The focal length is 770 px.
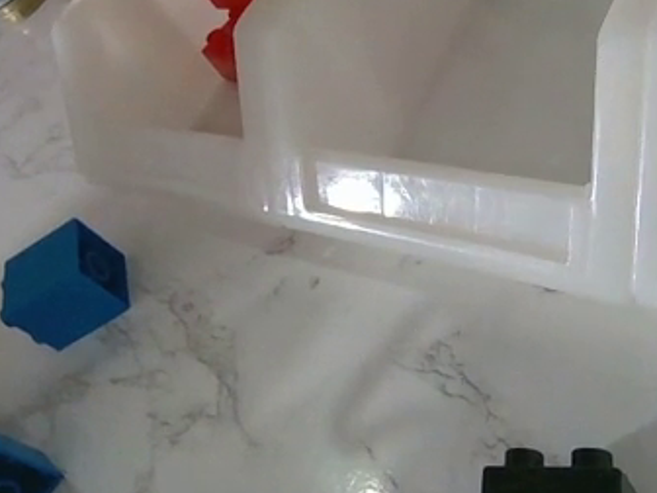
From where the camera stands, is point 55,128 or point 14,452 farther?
point 55,128

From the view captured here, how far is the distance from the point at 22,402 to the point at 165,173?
0.116 metres

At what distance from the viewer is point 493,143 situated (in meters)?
0.270

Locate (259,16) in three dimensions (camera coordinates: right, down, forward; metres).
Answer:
(-0.022, -0.073, 0.242)

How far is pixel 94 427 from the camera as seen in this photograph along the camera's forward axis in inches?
11.67

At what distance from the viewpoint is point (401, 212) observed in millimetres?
227

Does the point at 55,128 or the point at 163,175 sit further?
the point at 55,128

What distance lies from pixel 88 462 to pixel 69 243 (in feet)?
0.282

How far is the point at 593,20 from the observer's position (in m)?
0.277

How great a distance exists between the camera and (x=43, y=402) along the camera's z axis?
31.8 centimetres

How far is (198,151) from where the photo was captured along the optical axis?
0.924 feet

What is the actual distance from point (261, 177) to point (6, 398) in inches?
6.29

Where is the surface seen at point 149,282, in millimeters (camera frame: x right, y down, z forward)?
(-75, 15, 326)

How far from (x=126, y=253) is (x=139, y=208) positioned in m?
0.025

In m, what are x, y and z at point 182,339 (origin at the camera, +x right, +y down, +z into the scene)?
(-0.055, 0.035, 0.298)

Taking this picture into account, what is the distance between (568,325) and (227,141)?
0.429 feet

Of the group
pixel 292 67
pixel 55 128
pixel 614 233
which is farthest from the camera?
pixel 55 128

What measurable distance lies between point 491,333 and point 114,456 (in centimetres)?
14.5

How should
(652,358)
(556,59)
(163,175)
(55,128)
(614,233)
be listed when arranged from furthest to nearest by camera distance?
1. (55,128)
2. (163,175)
3. (556,59)
4. (652,358)
5. (614,233)

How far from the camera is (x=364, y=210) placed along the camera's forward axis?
0.775 ft

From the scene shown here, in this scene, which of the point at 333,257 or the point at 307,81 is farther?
the point at 333,257

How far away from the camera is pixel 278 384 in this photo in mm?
264

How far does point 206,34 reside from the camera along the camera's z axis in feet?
1.193
